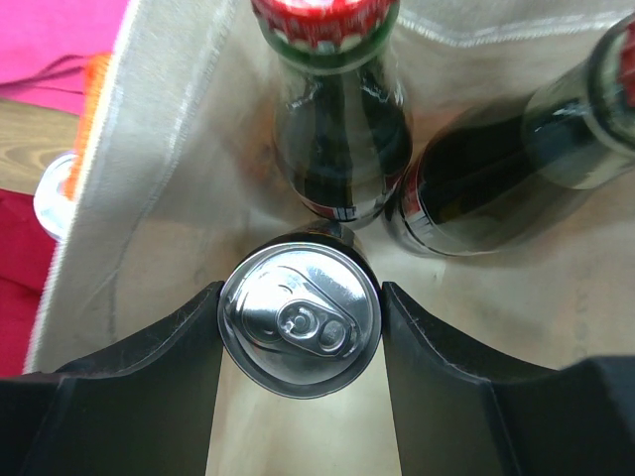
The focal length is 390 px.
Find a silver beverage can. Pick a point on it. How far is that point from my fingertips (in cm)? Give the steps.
Where the fingertips would meet: pixel (304, 291), depth ≈ 14.9 cm
Silver beverage can: pixel (301, 307), depth ≈ 12.6 cm
Ahead = object depth − fingertip depth = 12.6 − 14.9 = -2.3 cm
Right of the fingertips ≈ 0.0 cm
Down from the fingertips ≈ 0.2 cm
Total distance = √(ahead² + right² + down²) = √((-2.3)² + 0.0² + 0.2²) = 2.3 cm
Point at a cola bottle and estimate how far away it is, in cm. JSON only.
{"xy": [514, 166], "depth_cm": 11.0}
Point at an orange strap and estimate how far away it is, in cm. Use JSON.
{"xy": [97, 63], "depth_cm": 9.5}
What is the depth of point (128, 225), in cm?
11.3
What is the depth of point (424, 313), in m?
0.108
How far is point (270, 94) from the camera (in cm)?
15.7
